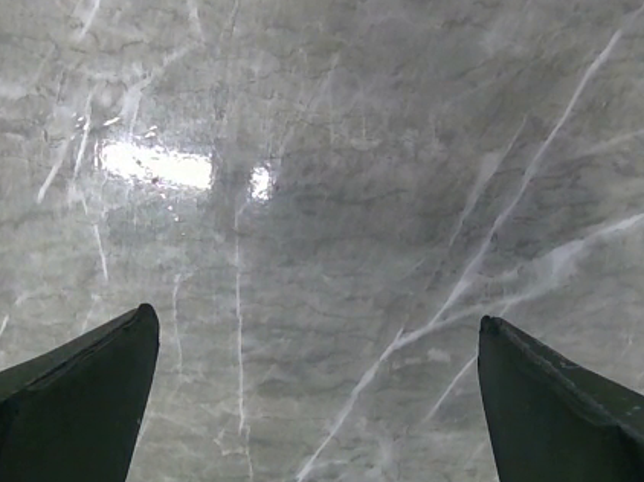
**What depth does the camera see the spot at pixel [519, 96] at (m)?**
About 0.183 metres

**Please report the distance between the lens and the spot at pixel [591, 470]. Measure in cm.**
About 8.1 centimetres

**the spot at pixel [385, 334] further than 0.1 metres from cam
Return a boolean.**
True

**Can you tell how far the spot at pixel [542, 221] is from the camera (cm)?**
About 19.8 centimetres

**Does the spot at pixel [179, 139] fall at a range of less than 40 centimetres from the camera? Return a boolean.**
True

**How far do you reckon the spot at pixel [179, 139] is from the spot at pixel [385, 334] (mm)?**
About 99 millimetres

